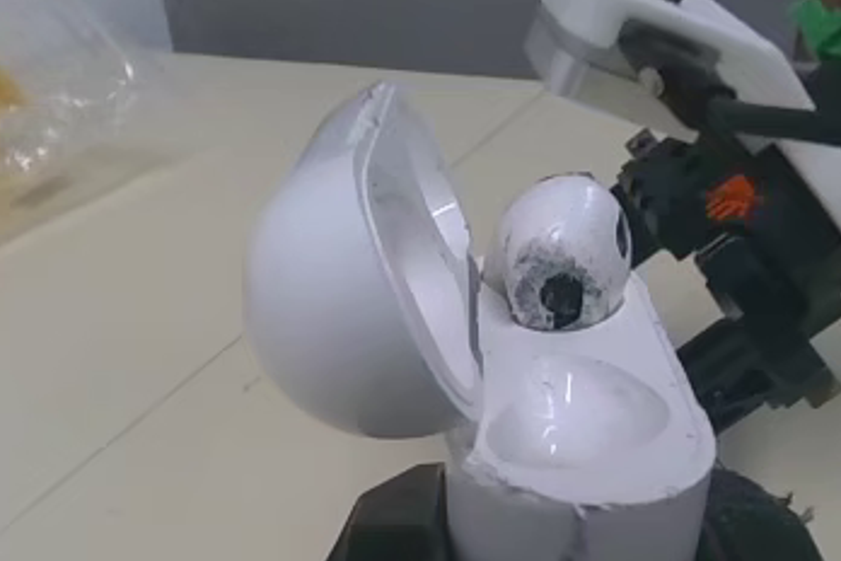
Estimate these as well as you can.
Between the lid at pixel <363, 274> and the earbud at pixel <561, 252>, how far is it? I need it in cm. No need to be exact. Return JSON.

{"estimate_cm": 2}

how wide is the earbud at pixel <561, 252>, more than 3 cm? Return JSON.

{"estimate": false}

